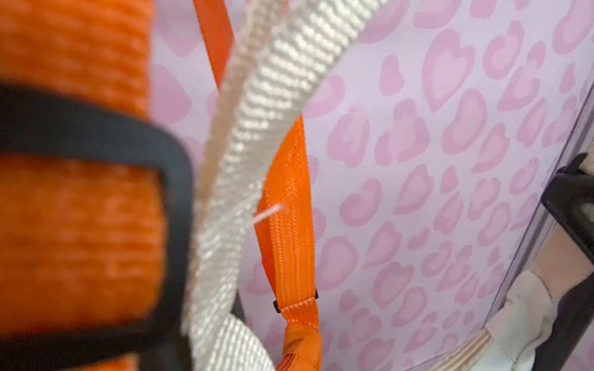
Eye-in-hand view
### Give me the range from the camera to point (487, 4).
Looking through the camera, point (487, 4) is about 17.5 inches away.

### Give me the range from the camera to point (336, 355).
Looking through the camera, point (336, 355) is about 21.7 inches away.

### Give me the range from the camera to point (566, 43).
Looking through the camera, point (566, 43) is about 20.6 inches away.

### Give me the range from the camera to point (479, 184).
Looking through the camera, point (479, 184) is about 21.9 inches away.

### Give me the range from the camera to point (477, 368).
Looking through the camera, point (477, 368) is about 8.3 inches away.

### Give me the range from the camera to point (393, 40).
Looking through the camera, point (393, 40) is about 15.9 inches away.

